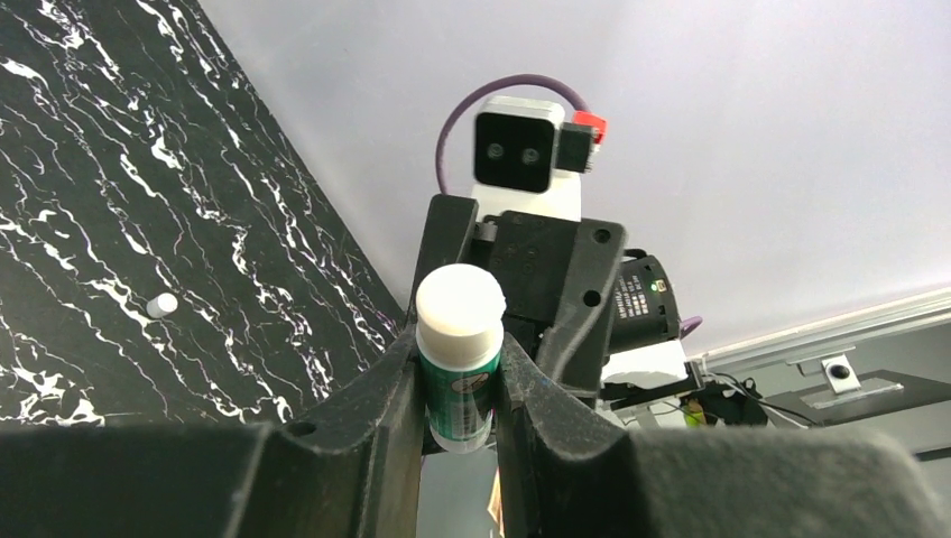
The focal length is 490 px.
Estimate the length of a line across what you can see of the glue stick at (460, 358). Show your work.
True span ≈ 1.7 cm
Edge pixels: (421, 358), (499, 358)
Span in the image = 499 - 421 = 78 px
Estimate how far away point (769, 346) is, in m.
0.811
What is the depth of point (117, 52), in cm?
55.8
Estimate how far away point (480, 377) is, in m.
0.107
